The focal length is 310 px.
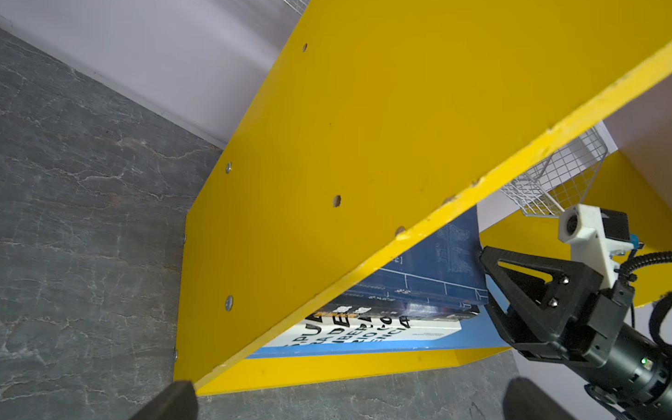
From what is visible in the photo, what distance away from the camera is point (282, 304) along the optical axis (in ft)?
0.600

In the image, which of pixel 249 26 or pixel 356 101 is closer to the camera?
pixel 356 101

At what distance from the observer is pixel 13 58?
37.5 centimetres

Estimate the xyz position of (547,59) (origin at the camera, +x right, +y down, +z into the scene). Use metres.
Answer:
(0.063, -0.042, 0.092)

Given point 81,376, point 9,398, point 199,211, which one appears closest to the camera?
point 9,398

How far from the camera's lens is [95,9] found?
0.402 m

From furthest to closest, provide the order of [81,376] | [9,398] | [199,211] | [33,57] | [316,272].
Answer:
[33,57]
[199,211]
[81,376]
[9,398]
[316,272]

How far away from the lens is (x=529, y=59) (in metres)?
0.097

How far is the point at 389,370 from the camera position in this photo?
0.471 meters

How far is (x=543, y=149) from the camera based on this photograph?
0.299ft

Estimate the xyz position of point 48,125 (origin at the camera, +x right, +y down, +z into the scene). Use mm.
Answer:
(-322, -87, 360)

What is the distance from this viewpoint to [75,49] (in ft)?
1.395

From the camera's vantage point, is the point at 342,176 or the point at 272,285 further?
the point at 272,285

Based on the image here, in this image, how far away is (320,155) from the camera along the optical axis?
19.4cm

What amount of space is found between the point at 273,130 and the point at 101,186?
0.246m

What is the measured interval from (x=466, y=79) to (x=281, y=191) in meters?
0.142

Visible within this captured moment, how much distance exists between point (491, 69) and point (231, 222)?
22.8 cm

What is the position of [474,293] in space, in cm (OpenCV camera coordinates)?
(12.2, 6.8, 26.7)

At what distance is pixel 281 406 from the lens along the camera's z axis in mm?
354

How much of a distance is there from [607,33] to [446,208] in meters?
0.060

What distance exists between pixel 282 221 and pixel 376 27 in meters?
0.122

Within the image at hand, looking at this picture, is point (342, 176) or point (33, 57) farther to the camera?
point (33, 57)

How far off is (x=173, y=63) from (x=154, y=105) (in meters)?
0.066
